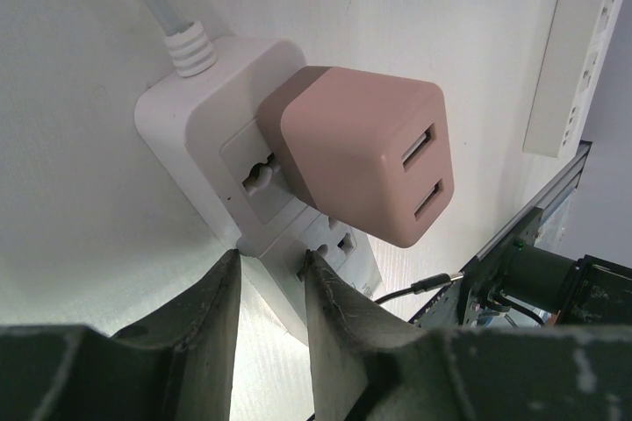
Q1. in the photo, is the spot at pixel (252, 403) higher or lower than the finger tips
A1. lower

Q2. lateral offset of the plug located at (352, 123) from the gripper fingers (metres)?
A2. right: 0.019 metres

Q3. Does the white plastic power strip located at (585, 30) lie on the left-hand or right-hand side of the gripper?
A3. right

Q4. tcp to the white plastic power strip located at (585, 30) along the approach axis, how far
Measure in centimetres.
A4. approximately 23.4 centimetres

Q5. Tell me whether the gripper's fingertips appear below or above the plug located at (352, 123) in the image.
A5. below

